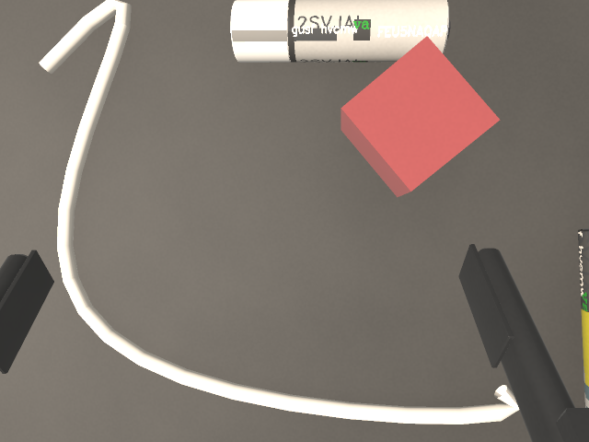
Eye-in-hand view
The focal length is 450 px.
In this image, is the battery near x=335, y=29 over 17 centimeters away from the camera? (Y/N) Answer: N
Is the block near x=415, y=118 nearer to the camera than the spot at x=403, y=226, or the other way round? Answer: the block near x=415, y=118
distance camera the spot at x=294, y=159 Answer: 11.7 centimeters
Please give distance of the spot at x=155, y=56 from the battery near x=335, y=29. Answer: 5.1 centimeters
What's the depth of the spot at x=562, y=232 in this frame? Answer: 11.0 centimeters
